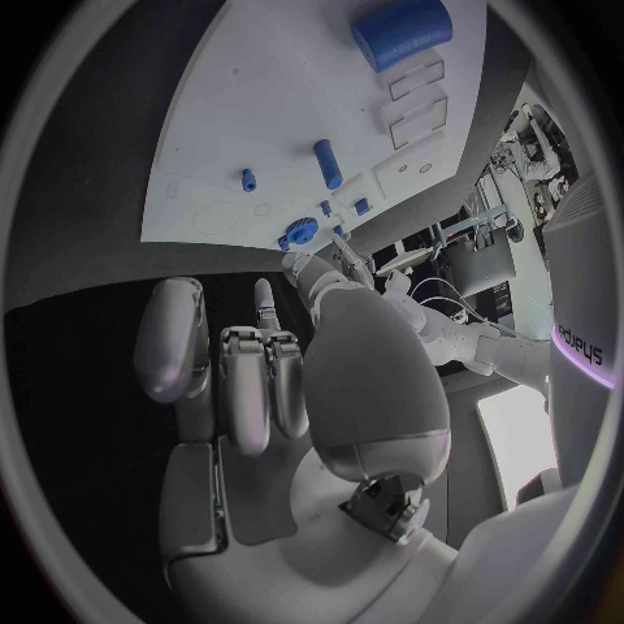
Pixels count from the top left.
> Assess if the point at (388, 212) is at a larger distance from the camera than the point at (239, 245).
Yes.
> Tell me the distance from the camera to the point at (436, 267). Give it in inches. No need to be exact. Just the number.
78
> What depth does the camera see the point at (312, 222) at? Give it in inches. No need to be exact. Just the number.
11
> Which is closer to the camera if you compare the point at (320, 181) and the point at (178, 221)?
point at (178, 221)
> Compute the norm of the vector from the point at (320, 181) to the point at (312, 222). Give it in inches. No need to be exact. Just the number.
3
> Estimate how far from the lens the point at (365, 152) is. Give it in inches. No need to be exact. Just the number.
7
